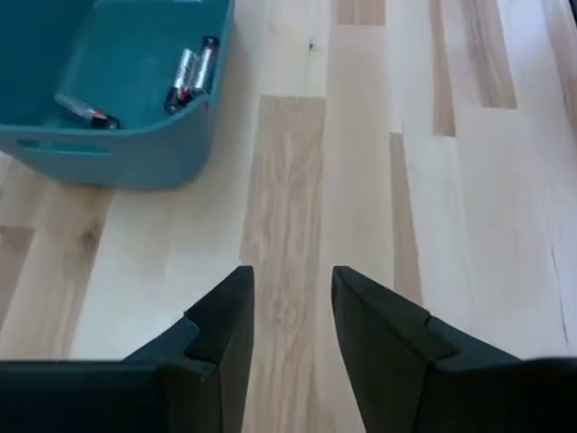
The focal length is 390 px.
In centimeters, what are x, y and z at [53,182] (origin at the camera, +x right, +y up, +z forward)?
(-15.7, 2.3, 24.7)

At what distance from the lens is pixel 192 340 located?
0.209 feet

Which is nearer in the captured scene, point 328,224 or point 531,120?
point 328,224

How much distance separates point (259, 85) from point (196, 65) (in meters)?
0.047

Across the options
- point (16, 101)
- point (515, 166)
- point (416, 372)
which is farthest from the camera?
point (515, 166)

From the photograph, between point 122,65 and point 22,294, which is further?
point 122,65

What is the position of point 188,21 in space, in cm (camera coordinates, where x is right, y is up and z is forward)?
(-8.0, 15.5, 30.3)

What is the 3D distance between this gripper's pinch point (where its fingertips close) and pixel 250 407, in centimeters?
12.2

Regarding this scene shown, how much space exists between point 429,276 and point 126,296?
0.580 ft

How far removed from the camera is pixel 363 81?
28.8cm

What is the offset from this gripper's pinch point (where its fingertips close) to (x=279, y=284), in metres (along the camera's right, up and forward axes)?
(-0.006, -0.019, 0.117)

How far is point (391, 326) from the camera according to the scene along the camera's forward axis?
0.236 feet

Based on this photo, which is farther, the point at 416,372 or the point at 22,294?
the point at 22,294

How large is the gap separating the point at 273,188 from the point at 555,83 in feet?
0.711

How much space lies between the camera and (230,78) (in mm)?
286

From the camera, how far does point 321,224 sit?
243 mm

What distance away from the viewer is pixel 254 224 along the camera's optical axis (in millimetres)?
241

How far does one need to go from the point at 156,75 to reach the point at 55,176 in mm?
107

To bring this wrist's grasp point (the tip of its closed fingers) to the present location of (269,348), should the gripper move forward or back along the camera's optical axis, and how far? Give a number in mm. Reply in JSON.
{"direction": "forward", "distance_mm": 103}

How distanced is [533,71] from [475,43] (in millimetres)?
45

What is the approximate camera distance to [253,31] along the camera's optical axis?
1.001 feet

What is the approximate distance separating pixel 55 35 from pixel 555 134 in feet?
1.159

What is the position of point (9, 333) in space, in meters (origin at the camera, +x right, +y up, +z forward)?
(-0.160, -0.067, 0.208)

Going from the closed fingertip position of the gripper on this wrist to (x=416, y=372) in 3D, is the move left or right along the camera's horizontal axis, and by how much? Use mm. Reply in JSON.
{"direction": "right", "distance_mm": 20}

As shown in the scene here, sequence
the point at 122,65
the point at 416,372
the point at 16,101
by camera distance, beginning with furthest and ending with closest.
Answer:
the point at 122,65
the point at 16,101
the point at 416,372

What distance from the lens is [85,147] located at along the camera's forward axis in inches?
7.85

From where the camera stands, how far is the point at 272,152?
0.859 ft
